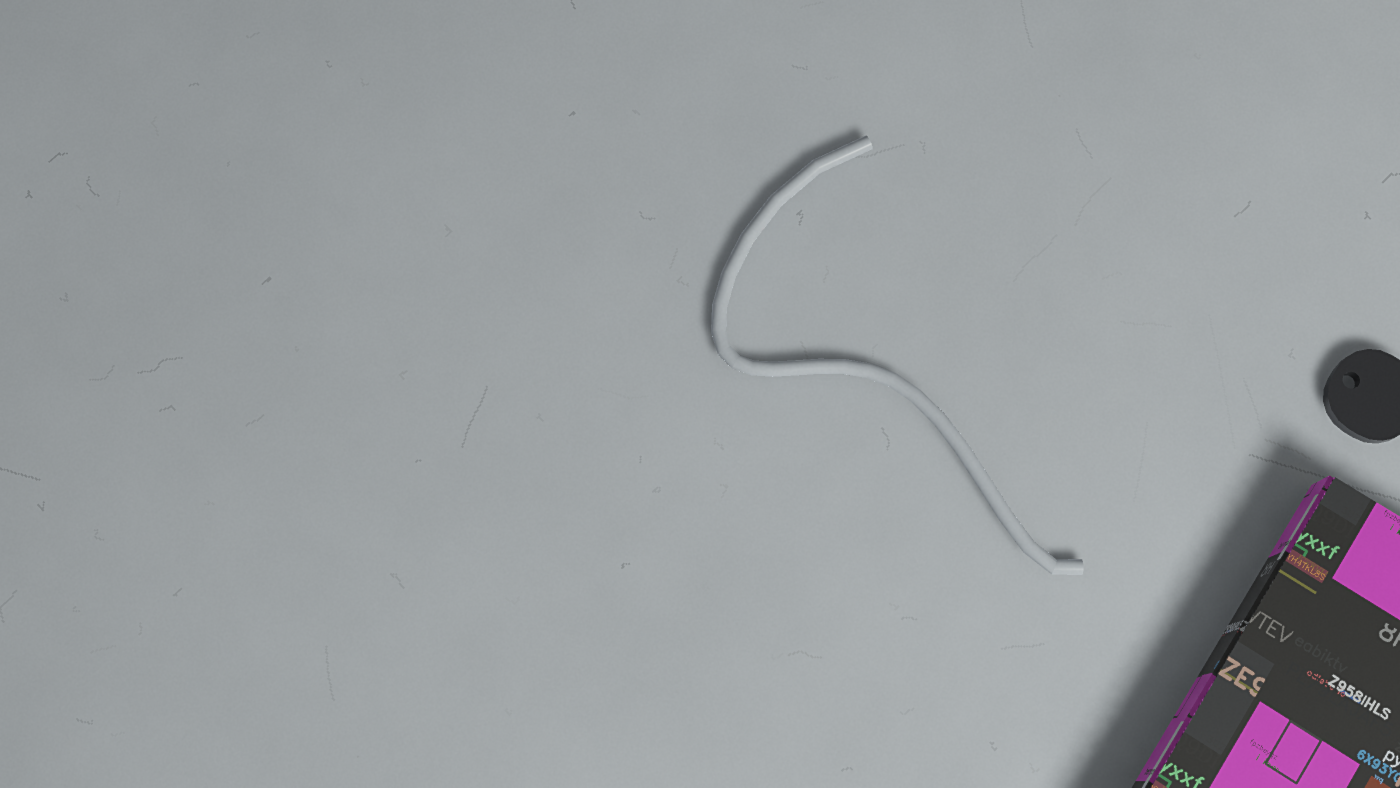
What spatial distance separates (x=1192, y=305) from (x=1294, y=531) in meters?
0.059

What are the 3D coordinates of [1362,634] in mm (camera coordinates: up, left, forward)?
(-52, -144, 400)

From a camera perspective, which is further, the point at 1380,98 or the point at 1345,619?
the point at 1380,98

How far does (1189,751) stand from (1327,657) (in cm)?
3.7

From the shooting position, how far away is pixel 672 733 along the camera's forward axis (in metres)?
0.412

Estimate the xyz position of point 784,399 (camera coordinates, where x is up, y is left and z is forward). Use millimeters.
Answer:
(-1, -20, 428)

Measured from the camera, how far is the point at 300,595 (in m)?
0.420

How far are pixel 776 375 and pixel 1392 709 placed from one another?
15.3 centimetres

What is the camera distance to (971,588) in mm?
418

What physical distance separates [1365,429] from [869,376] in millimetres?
114

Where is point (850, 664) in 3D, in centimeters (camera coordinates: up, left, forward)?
(-6.1, -3.4, 41.4)

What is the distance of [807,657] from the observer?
41.5 cm

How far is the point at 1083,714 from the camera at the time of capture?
41.1 cm

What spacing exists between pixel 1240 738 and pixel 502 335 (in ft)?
0.620

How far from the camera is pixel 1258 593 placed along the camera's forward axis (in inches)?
15.90

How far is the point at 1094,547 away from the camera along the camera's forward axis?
16.50 inches

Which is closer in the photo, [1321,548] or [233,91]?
[1321,548]

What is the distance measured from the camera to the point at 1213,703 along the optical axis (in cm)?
39.7

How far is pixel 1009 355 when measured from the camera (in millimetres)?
429

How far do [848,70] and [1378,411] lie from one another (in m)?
0.147
